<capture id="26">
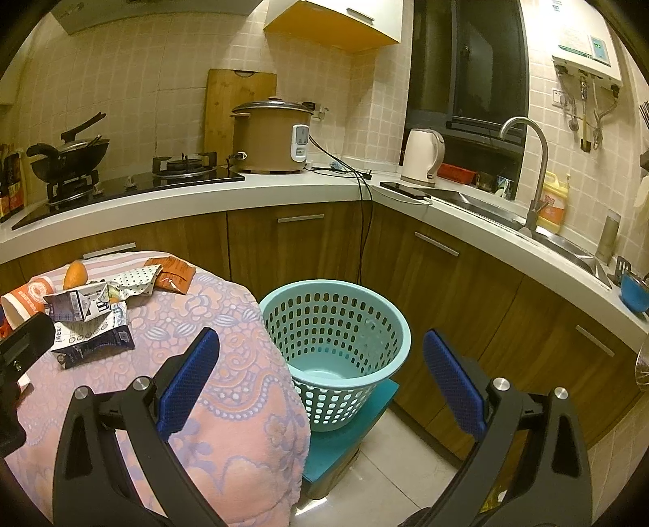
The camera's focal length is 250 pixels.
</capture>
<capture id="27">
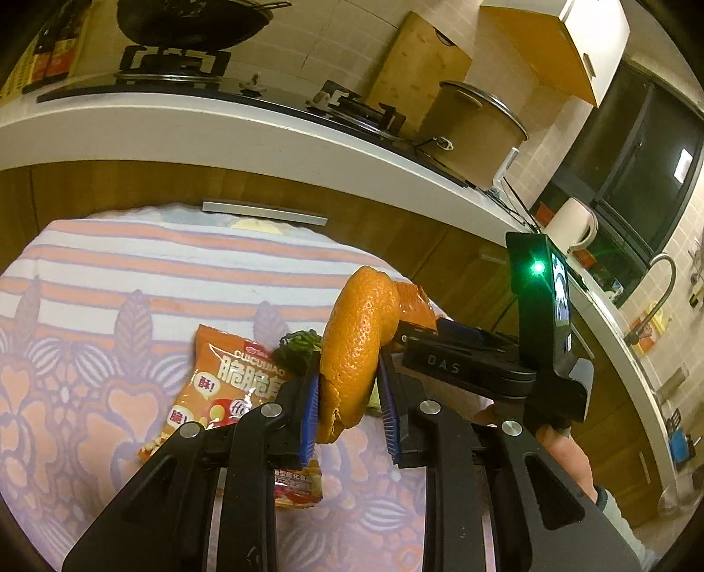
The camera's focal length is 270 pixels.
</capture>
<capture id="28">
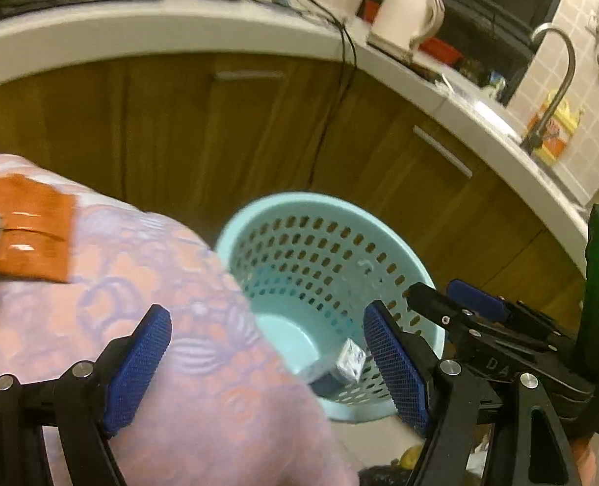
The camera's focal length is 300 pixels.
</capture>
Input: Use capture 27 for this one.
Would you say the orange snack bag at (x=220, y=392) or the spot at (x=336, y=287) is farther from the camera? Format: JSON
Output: {"value": "spot at (x=336, y=287)"}
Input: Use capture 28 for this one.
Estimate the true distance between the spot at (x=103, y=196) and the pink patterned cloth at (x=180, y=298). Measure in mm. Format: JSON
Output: {"value_mm": 113}
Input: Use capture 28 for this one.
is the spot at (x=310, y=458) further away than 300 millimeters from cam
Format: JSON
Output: {"value": false}
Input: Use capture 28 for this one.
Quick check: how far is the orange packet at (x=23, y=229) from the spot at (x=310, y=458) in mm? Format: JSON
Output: {"value_mm": 224}
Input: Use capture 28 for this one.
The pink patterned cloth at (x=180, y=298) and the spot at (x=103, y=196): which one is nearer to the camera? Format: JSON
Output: {"value": "pink patterned cloth at (x=180, y=298)"}
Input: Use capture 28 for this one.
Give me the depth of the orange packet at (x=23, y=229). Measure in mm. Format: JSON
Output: {"value_mm": 127}
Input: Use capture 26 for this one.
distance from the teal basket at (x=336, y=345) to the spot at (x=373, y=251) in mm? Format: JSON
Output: {"value_mm": 355}
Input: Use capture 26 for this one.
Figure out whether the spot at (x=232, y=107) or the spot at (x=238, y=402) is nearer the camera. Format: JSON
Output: {"value": "spot at (x=238, y=402)"}
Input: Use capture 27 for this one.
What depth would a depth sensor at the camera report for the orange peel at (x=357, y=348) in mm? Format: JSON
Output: {"value_mm": 106}
